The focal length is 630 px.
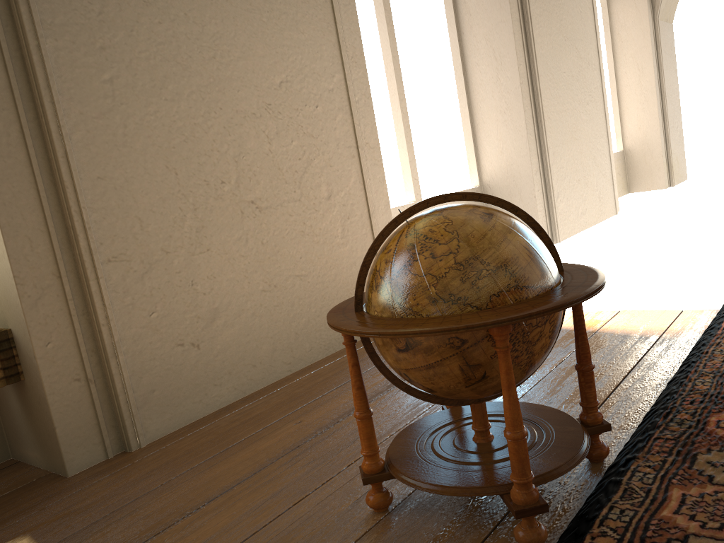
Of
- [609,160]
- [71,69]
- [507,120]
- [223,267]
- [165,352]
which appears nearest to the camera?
[71,69]

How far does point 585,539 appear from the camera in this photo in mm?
2487

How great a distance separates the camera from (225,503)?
11.2ft

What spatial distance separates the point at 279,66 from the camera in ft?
18.5

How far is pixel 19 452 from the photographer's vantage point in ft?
15.1

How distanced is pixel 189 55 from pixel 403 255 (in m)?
3.17

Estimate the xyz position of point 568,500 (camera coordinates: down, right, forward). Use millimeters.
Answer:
(977, 931, 2832)

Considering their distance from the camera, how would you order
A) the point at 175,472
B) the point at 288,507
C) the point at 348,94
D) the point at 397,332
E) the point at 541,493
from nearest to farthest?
the point at 397,332, the point at 541,493, the point at 288,507, the point at 175,472, the point at 348,94

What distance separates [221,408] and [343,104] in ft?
10.6

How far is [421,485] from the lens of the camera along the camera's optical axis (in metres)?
2.74

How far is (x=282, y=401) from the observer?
4915 mm

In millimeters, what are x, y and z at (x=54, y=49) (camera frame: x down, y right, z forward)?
(-1530, -2011, 4095)

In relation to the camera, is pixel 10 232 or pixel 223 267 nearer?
pixel 10 232

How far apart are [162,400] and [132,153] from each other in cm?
181

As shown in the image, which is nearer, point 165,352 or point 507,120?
point 165,352

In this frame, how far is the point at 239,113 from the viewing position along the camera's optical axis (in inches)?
207

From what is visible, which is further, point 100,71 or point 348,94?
point 348,94

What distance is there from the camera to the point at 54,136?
160 inches

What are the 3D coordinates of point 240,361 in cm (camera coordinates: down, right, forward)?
(64, -100, 519)

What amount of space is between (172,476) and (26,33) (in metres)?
2.94

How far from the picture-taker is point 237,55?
208 inches

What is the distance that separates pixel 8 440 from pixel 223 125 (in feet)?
9.64

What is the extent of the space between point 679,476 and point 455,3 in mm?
8963
